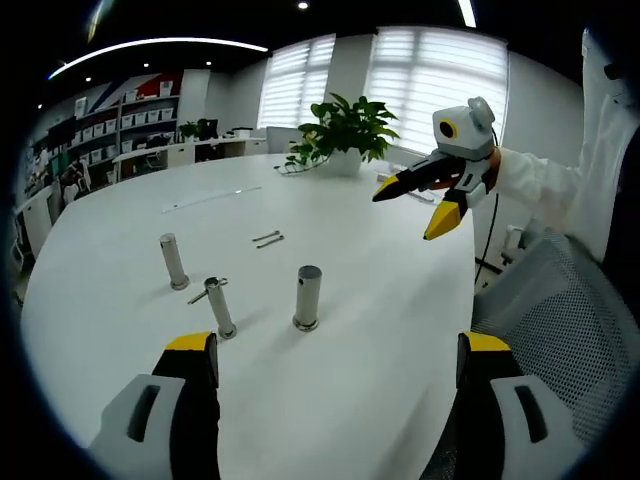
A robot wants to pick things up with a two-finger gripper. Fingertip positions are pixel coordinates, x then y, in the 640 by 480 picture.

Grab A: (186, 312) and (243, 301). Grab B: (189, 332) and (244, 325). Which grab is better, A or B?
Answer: A

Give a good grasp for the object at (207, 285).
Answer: [[175, 314], [255, 300]]

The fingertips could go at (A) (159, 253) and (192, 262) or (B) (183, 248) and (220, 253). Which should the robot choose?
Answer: A

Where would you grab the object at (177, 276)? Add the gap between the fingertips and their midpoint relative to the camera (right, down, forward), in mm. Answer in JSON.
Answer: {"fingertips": [[157, 265], [188, 254]], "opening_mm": 42, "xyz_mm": [-183, 18, 190]}

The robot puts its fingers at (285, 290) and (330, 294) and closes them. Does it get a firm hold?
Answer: Yes

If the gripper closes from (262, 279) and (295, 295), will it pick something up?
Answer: No

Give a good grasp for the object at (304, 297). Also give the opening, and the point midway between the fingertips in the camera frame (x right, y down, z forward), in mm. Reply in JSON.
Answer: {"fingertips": [[284, 296], [330, 301]], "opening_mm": 41, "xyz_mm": [-23, 50, 184]}

